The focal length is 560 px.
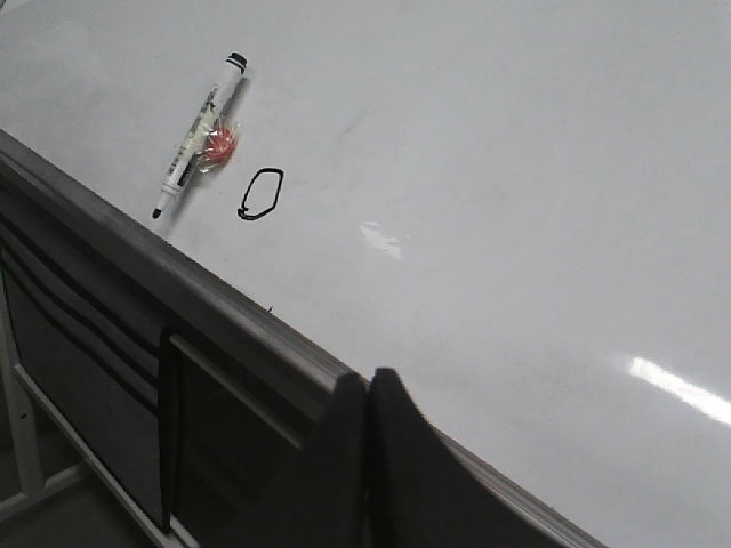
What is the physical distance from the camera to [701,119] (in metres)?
0.277

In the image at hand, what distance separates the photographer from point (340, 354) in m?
0.340

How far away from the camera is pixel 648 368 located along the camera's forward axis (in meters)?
0.261

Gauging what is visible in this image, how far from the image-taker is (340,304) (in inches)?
13.74

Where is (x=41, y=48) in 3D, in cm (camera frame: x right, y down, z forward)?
(-35.1, -22.8, 60.3)

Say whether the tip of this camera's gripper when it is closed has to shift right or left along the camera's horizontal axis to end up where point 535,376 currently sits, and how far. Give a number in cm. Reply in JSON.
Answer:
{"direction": "right", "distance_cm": 8.3}

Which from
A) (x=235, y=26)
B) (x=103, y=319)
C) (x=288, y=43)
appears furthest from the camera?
(x=103, y=319)

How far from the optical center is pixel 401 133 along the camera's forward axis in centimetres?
35.9

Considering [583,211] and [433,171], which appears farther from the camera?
[433,171]

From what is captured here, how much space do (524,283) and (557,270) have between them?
1.8 cm

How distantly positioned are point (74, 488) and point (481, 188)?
1178 millimetres

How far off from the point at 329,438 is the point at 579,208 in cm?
24.5

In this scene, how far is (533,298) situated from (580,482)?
9.0cm

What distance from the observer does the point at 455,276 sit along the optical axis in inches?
12.51

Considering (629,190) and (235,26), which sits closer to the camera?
(629,190)

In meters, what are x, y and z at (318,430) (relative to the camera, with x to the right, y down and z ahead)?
(-0.008, 0.027, 0.088)

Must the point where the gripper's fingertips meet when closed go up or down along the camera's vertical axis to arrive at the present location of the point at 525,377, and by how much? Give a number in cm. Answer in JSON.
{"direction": "down", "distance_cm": 2.7}

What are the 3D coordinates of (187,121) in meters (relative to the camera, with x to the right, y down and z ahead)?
(-0.149, -0.115, 0.461)

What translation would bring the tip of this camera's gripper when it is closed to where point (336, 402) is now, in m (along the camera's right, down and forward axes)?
(-0.007, -0.007, -0.020)

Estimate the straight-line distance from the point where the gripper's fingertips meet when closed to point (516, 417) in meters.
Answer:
0.186

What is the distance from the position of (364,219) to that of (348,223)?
0.012m

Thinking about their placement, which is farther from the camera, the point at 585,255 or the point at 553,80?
the point at 553,80

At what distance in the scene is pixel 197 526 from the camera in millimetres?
631

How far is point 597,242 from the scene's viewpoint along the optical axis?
11.25 inches

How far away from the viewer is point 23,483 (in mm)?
1072

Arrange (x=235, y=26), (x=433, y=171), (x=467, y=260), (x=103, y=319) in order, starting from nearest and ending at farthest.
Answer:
(x=467, y=260) → (x=433, y=171) → (x=235, y=26) → (x=103, y=319)

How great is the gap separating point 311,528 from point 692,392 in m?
0.240
